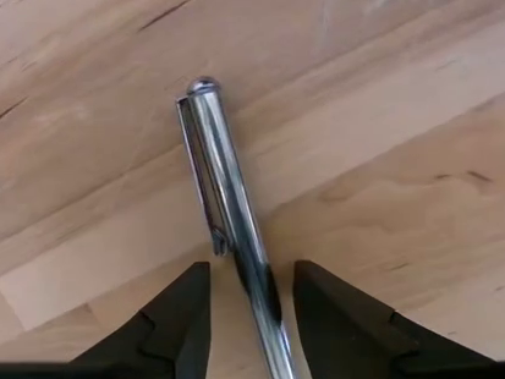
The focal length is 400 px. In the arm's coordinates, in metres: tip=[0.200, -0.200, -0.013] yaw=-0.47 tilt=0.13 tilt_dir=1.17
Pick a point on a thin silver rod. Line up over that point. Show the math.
Thin silver rod: at (243, 239)
Where the gripper would land: (252, 280)
Error right in the picture ≈ -0.003 m
Error up in the picture ≈ 0.015 m
Picture right, in the arm's axes = (cos(yaw), sin(yaw)) = (cos(-0.47), sin(-0.47)) = (0.892, -0.453)
Picture up, in the arm's axes = (-sin(yaw), cos(yaw)) = (0.453, 0.892)
Move = error right × picture right + error up × picture up = -0.003 × (0.892, -0.453) + 0.015 × (0.453, 0.892) = (0.004, 0.015) m
Target = tip + move = (0.200, -0.200) + (0.004, 0.015) = (0.204, -0.185) m
Distance to move = √(0.004² + 0.015²) = 0.016 m
Lined up before moving (within 0.02 m)? 0.016 < 0.02, so yes
